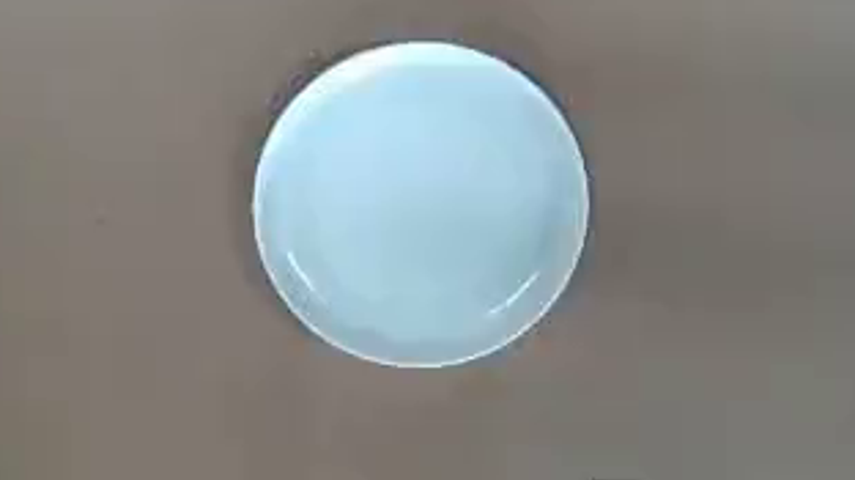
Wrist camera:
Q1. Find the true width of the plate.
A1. roughly 185 millimeters

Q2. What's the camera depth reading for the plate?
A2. roughly 595 millimeters

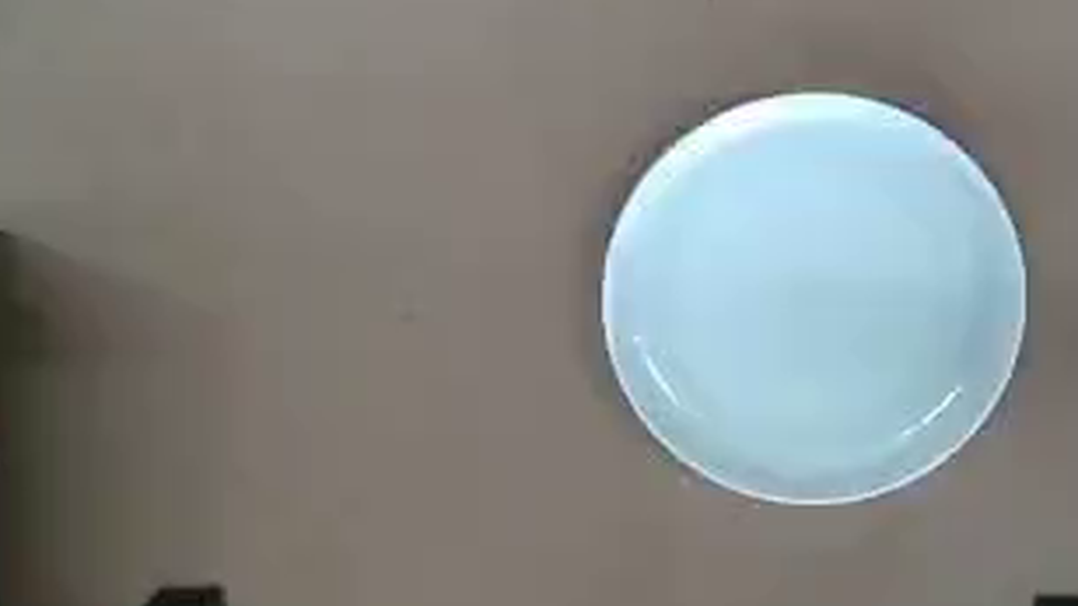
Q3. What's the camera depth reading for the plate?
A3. roughly 600 millimeters

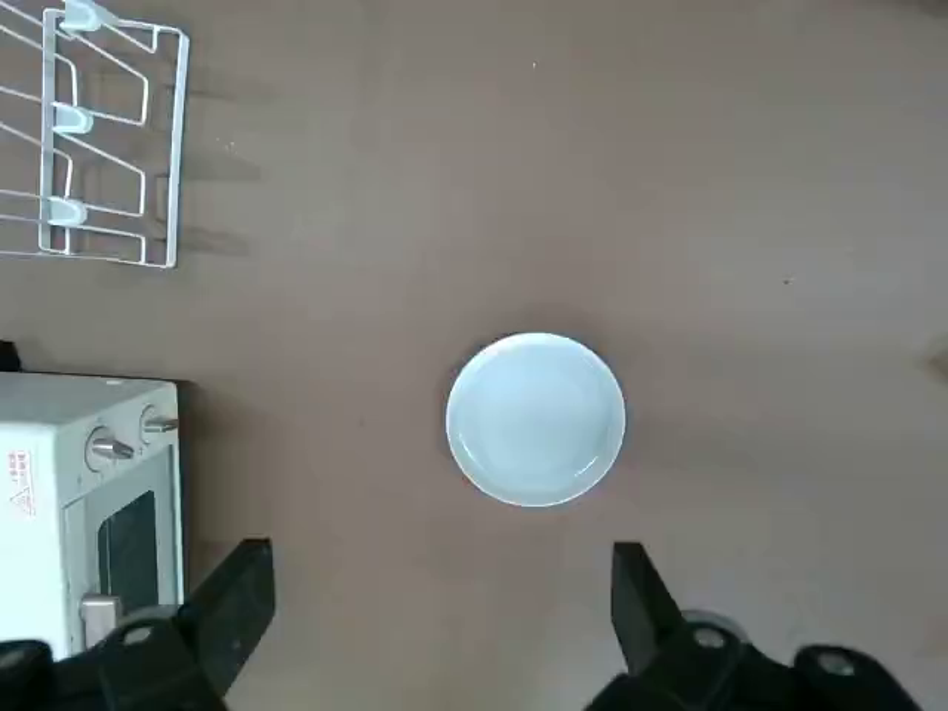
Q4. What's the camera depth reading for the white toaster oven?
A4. roughly 451 millimeters

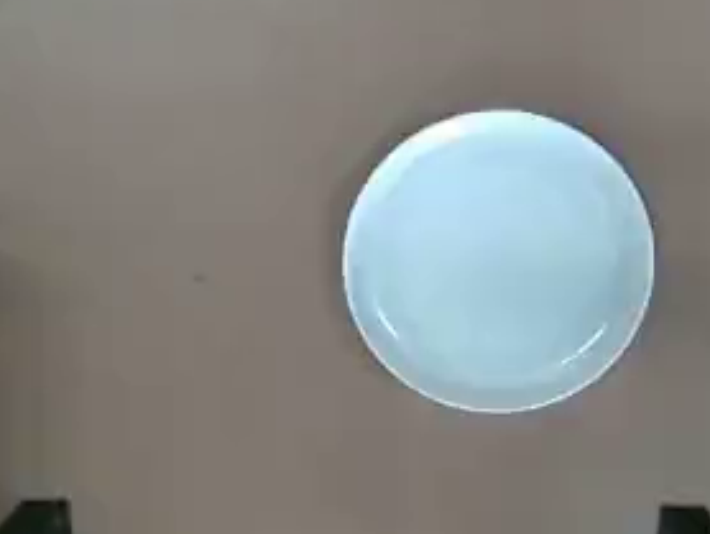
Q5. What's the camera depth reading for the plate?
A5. roughly 595 millimeters

